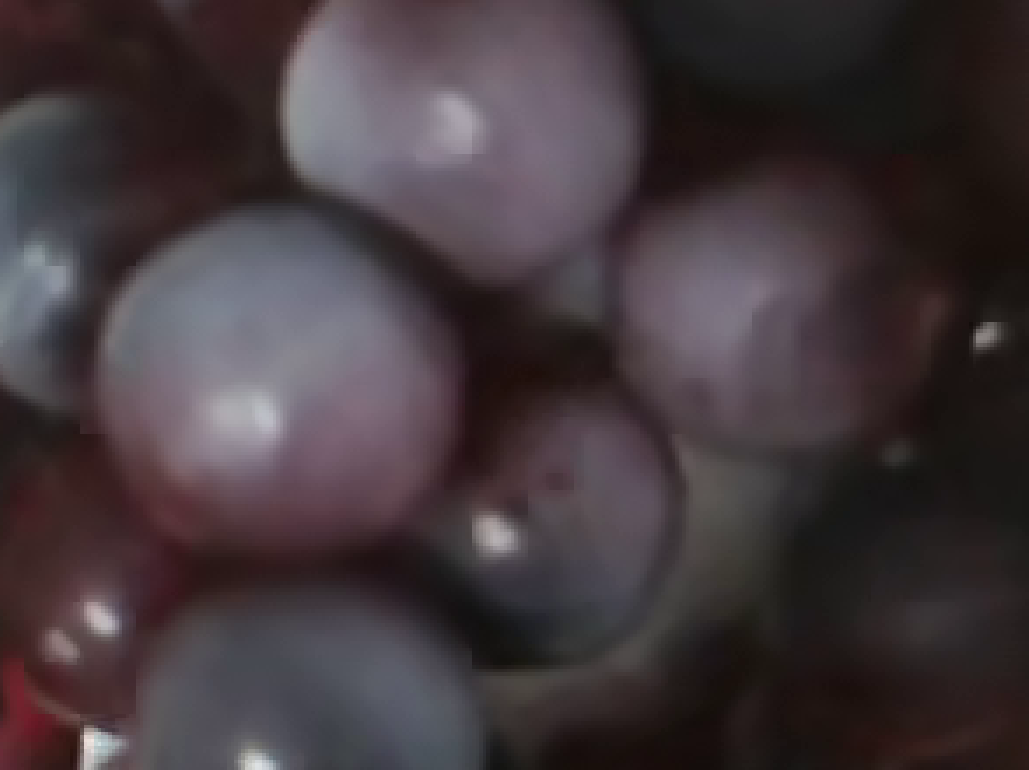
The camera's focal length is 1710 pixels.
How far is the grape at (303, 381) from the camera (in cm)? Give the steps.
True size ≈ 2.0 cm
Endpoints: (99, 381), (460, 381)
Apparent size = 460 − 99 = 361 px
Distance = focal length × true size / apparent size = 1710 × 2.0 / 361 = 9.5 cm
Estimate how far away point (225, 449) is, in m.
0.090
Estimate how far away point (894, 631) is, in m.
0.108
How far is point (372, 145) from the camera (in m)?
0.093
